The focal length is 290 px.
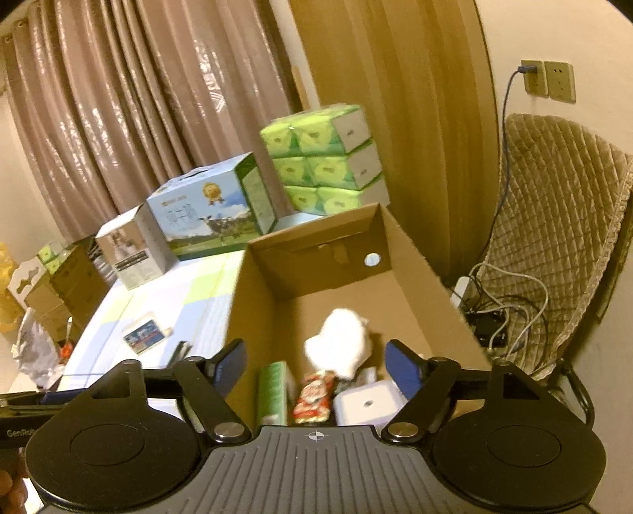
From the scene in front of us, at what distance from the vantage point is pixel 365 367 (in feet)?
1.193

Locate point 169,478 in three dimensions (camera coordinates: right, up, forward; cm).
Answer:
(-2.6, -3.6, 3.9)

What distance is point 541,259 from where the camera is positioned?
563mm

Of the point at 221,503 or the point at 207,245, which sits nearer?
the point at 221,503

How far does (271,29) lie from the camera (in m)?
1.067

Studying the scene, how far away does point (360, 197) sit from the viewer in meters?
0.600

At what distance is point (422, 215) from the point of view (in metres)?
0.817

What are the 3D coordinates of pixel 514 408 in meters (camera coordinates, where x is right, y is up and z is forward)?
(0.050, -0.033, 0.056)

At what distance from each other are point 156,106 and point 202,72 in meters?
0.309

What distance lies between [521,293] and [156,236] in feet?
3.359

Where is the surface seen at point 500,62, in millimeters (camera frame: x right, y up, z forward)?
(495, 566, 524)

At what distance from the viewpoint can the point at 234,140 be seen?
4.485 ft

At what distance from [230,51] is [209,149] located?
55.3 centimetres

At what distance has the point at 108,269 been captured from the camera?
1439 millimetres

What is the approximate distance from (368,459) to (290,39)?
144.5cm

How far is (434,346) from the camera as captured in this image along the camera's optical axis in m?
0.325

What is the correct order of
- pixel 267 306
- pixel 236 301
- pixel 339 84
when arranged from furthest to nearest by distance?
pixel 339 84 > pixel 267 306 > pixel 236 301

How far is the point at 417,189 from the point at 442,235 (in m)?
0.183

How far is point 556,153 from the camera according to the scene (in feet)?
1.421

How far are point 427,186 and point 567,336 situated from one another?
546mm

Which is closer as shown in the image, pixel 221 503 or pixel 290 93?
pixel 221 503

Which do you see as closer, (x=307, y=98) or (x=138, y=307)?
(x=138, y=307)

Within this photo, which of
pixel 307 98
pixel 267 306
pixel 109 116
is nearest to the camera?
pixel 267 306
